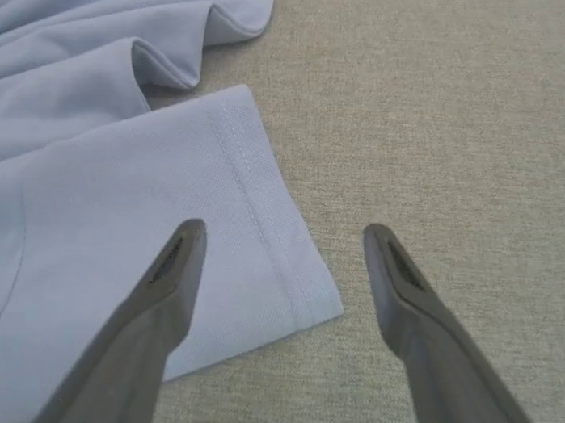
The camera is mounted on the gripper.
Am I right that the spot at 419,157 is closer to the camera than the spot at 492,74, or not? Yes or no?
Yes
Camera distance of the spot at 209,152? Roughly is fine.
Roughly 18 centimetres
Looking at this photo, what's the depth of the spot at 196,28? Roughly is fine.
Roughly 22 centimetres
What's the distance to the spot at 113,246 from the camera position? Roughly is fine.
Roughly 17 centimetres
What's the depth of the spot at 48,377 in this frame? Roughly is fine.
Roughly 15 centimetres
